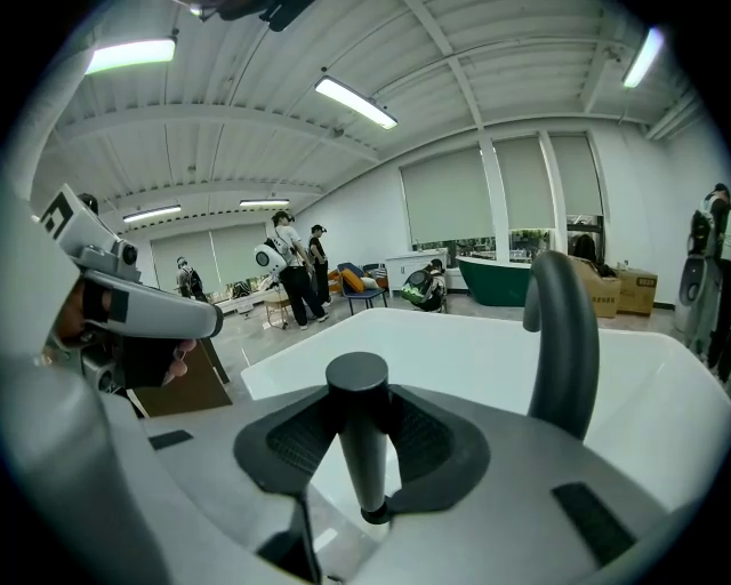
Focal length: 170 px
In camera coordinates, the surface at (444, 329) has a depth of 65 cm.
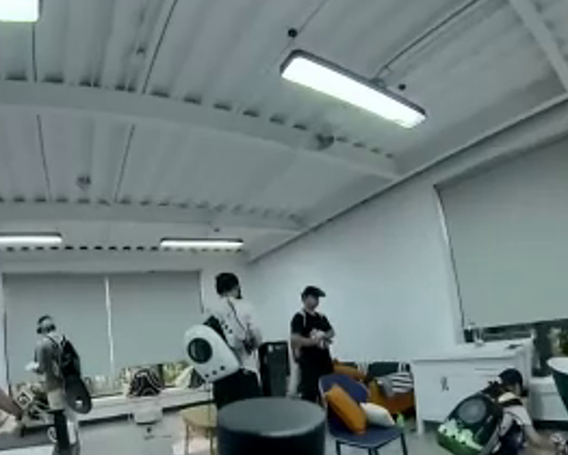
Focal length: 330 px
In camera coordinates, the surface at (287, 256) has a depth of 550 cm.
